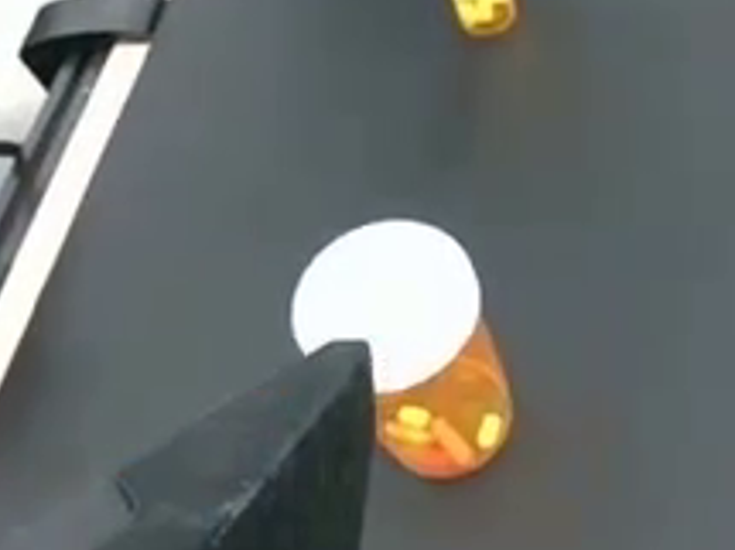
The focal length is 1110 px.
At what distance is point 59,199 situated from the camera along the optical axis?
1.378ft

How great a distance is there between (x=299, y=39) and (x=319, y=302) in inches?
7.39

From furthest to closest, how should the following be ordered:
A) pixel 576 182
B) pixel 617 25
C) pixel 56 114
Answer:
pixel 56 114
pixel 617 25
pixel 576 182

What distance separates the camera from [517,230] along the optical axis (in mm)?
352

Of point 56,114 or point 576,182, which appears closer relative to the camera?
point 576,182

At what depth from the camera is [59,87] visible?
1.499 feet

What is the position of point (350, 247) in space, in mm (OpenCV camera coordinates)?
(-3, -7, 280)

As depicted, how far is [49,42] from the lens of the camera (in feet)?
1.538

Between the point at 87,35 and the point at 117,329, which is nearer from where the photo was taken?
the point at 117,329

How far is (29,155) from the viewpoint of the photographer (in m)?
0.438

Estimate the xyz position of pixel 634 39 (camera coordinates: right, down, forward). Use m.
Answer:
(0.095, -0.084, 0.383)

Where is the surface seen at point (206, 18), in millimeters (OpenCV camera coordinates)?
(-64, -104, 456)

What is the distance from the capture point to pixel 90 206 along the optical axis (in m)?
0.414

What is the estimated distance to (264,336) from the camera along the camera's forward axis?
0.358 m

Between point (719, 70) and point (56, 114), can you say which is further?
point (56, 114)

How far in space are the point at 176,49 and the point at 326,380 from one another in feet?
1.232

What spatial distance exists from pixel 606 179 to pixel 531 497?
4.29 inches

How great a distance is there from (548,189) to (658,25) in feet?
0.262

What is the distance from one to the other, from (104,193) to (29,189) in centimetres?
3.2

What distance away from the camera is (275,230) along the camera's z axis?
1.252 feet

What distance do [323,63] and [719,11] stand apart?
149 mm

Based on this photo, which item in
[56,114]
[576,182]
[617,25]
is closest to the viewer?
[576,182]

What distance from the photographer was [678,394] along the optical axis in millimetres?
304
